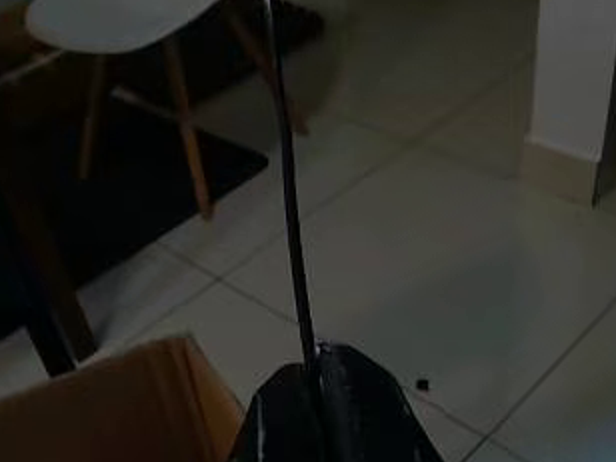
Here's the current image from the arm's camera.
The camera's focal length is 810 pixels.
(1) How much distance lies between the surface at 145,309 and the surface at 43,395, point to point?
Solution: approx. 92.2 cm
(2) Order the surface at 145,309 and the surface at 297,409 by distance to the camera: which is closest?
Solution: the surface at 297,409
(3) The surface at 597,149 or the surface at 165,385, farther from camera?
Solution: the surface at 597,149
(4) How far from the camera would you say the surface at 175,425 is?
Solution: approx. 50.4 cm
(5) Need depth of the surface at 43,395 from the camera.
Solution: approx. 45.9 cm
(6) depth of the surface at 201,411
Solution: approx. 50.1 cm
